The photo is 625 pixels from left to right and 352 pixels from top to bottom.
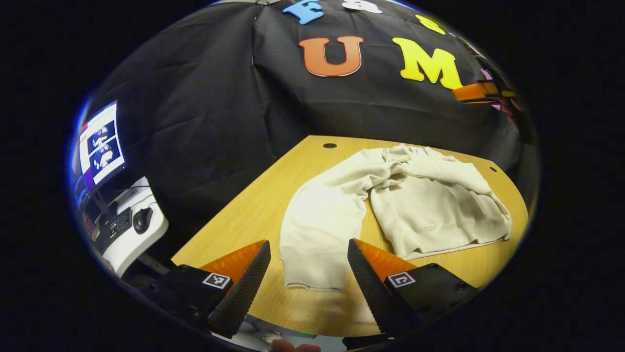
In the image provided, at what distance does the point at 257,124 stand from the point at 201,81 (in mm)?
405

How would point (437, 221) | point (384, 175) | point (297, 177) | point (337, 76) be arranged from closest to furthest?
point (437, 221) → point (384, 175) → point (297, 177) → point (337, 76)

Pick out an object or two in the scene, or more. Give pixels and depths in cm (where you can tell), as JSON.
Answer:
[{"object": "monitor", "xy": [100, 144]}, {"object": "wooden table", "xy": [254, 205], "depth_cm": 30.2}, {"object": "white side desk", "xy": [132, 239]}, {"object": "cream sweatshirt", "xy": [434, 205], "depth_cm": 22.8}, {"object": "mouse", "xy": [142, 220]}]

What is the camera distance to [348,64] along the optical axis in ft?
1.602

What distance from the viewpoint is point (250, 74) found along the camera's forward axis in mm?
571

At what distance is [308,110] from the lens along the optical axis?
685 millimetres

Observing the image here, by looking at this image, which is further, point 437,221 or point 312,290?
point 437,221

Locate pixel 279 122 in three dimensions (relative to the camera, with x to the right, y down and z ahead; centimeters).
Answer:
(-17.0, -34.6, 76.5)

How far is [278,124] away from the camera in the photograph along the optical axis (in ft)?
2.532

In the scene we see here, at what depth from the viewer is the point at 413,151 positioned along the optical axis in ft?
1.463

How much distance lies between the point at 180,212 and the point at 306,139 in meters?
0.750

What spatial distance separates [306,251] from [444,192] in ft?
0.992

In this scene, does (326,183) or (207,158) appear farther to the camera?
(207,158)

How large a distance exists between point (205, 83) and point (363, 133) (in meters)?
0.782

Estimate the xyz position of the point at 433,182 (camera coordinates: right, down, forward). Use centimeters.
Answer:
(28.5, 0.5, 28.2)

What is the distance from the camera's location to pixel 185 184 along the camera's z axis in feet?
1.803

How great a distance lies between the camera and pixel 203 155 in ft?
1.906

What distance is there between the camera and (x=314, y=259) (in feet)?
0.598
